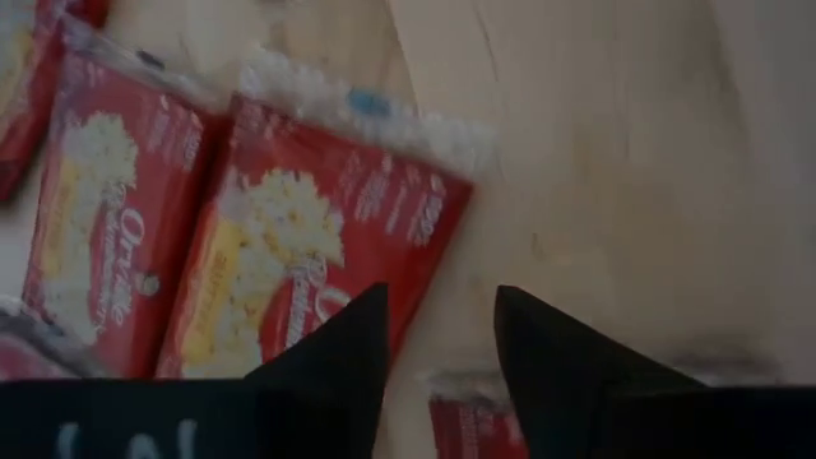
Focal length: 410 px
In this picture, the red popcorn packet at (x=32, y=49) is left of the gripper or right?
left

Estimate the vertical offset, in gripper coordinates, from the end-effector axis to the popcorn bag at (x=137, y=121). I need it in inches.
up by 1.6 inches

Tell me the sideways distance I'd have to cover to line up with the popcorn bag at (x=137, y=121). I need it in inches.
left by 5.2 inches

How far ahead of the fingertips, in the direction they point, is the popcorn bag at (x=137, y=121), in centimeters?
9.0 centimeters

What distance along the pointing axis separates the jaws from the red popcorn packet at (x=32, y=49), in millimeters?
134 millimeters

